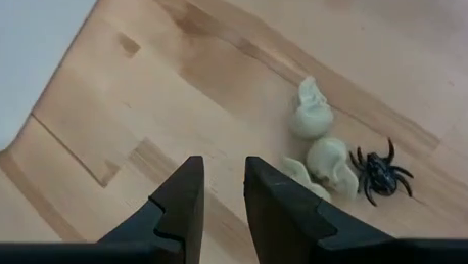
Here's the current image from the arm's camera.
Input: How much space is there between your fingertips and the black spider at pixel (x=380, y=174) in millimetres?
Output: 105
